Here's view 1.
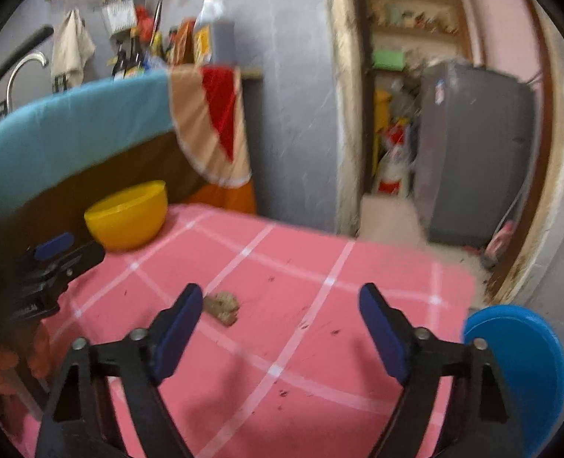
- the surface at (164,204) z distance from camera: 29 centimeters
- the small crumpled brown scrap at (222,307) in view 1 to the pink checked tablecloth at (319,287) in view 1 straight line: 9 centimeters
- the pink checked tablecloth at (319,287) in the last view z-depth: 21 centimeters
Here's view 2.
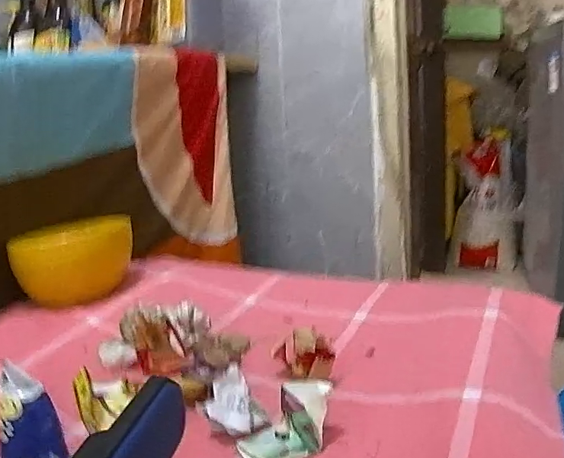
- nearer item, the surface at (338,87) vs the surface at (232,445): the surface at (232,445)
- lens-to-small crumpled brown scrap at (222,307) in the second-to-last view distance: 19 centimeters
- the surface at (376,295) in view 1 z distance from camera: 10 centimeters
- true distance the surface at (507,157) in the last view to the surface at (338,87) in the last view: 104 centimeters
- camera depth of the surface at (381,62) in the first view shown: 112 centimeters
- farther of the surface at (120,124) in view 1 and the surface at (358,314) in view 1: the surface at (120,124) in view 1
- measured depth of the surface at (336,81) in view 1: 47 centimeters
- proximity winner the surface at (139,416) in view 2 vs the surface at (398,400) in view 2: the surface at (139,416) in view 2
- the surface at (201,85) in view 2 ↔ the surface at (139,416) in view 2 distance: 61 centimeters
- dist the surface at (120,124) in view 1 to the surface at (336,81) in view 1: 49 centimeters
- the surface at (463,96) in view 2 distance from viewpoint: 152 centimeters
